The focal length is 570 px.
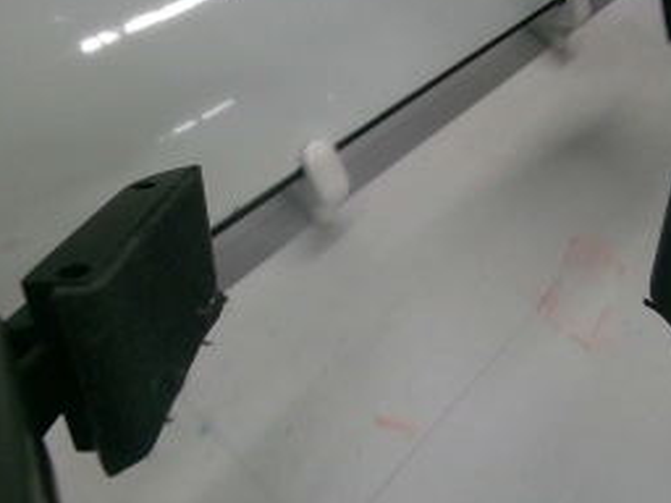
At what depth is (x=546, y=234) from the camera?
225 millimetres

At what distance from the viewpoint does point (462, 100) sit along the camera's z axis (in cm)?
25.4

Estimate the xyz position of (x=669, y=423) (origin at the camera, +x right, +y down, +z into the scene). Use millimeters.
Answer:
(121, 62, 192)

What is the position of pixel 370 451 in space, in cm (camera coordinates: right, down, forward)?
(1.1, 6.2, 17.3)

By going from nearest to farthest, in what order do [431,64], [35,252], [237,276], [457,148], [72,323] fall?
[72,323] < [35,252] < [237,276] < [431,64] < [457,148]

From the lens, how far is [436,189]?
0.227m

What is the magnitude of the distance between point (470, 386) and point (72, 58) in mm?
149

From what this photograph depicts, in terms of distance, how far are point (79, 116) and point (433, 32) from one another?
13.0 centimetres

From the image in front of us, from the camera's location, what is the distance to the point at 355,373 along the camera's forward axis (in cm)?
18.5

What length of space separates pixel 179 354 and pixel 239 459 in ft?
0.295

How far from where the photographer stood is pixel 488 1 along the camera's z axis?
229 mm

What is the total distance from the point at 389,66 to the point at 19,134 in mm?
118

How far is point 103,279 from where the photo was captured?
0.232 feet

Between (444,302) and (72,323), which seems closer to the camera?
(72,323)

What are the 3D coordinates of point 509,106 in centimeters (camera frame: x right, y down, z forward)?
(8.2, -6.8, 25.8)

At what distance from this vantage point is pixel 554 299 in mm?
210

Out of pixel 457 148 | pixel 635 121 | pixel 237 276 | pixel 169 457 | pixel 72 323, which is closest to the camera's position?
pixel 72 323

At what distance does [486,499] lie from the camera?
6.74 inches

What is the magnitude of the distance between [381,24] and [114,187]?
105 mm

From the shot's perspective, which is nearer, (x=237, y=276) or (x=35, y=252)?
(x=35, y=252)

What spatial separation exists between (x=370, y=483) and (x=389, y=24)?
15.2 centimetres

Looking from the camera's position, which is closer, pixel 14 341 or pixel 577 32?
pixel 14 341

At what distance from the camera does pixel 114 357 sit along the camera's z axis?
2.86 inches
